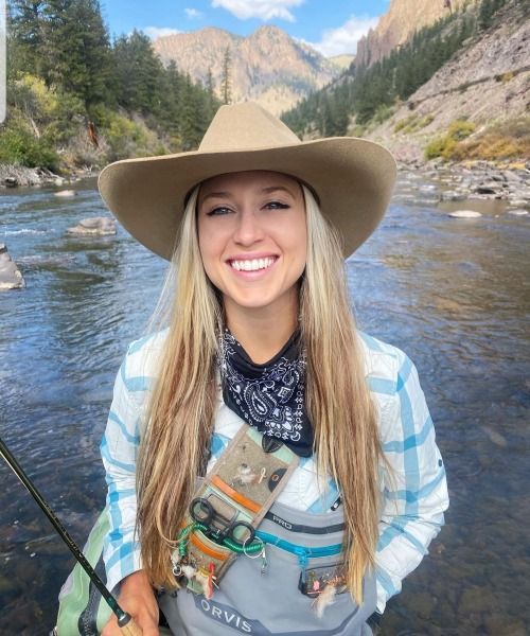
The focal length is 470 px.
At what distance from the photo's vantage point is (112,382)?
5035 mm

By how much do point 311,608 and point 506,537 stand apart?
195 cm

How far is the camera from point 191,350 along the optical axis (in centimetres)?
180

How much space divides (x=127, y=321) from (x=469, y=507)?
5.13 metres

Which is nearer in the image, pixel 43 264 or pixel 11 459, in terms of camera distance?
pixel 11 459

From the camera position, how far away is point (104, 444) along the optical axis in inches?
77.9

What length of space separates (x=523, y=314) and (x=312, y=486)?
6.37 m

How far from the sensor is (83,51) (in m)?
43.1

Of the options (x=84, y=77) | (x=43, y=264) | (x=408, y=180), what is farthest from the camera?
(x=84, y=77)

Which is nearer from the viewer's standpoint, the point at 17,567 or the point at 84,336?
the point at 17,567

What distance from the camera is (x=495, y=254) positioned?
1038 cm

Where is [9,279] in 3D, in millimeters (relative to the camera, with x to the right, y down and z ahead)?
(-4523, -684, 8281)

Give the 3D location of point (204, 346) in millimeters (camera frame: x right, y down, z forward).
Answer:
(-236, 109, 1812)

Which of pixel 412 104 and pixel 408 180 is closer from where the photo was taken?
pixel 408 180

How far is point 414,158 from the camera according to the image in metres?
51.6

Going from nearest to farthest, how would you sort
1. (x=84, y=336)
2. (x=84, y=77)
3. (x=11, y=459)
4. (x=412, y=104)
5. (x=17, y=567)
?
(x=11, y=459) < (x=17, y=567) < (x=84, y=336) < (x=84, y=77) < (x=412, y=104)

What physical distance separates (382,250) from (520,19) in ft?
251

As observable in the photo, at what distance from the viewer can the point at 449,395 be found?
468cm

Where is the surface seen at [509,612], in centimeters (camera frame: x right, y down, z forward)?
(132, 159, 254)

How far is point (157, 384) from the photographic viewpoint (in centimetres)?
178

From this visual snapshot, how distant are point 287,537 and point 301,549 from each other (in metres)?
0.06

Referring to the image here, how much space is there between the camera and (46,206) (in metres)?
17.3

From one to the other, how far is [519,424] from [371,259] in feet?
22.3
